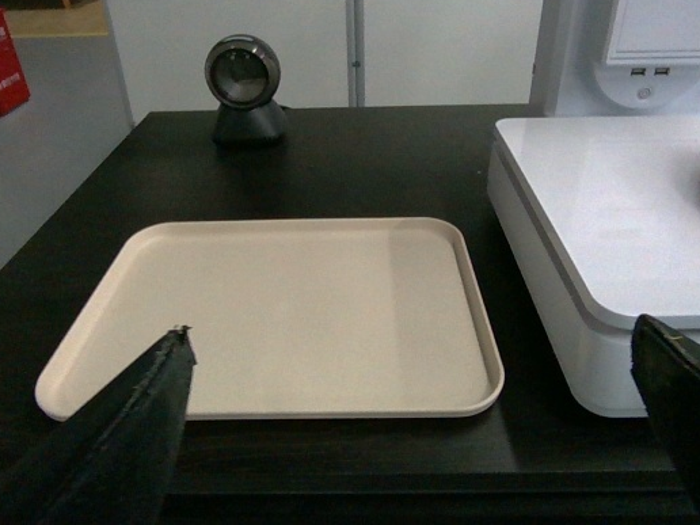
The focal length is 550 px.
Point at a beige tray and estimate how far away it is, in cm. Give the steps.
Position in the image: (318, 318)
Edges: (77, 321), (486, 316)
Apparent size = √((486 − 77)² + (321 − 316)²) = 409 px
Actual size ≈ 30.8 cm
Distance from the camera = focal length × actual size / apparent size = 550 × 30.8 / 409 = 41.4 cm
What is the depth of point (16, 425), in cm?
34.4
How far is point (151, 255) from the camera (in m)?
0.50
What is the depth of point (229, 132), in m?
0.70
